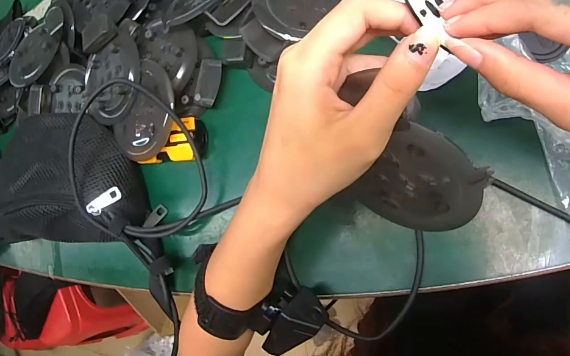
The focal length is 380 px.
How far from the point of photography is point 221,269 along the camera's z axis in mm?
233

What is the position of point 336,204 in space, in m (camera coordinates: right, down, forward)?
(0.040, 0.021, 0.291)

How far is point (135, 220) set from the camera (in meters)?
0.33

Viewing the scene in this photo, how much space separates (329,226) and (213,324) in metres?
0.12

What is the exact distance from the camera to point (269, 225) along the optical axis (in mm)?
195

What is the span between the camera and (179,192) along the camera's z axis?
13.86 inches

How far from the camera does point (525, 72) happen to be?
0.400 feet

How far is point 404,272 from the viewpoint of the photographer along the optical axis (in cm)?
26.3

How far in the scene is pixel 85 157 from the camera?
32.1 centimetres

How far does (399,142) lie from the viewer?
178mm

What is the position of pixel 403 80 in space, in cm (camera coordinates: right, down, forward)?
(4.9, -4.1, 14.7)

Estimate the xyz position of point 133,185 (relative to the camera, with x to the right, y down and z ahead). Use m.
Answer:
(-0.143, 0.009, 0.331)

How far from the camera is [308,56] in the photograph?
0.15 m
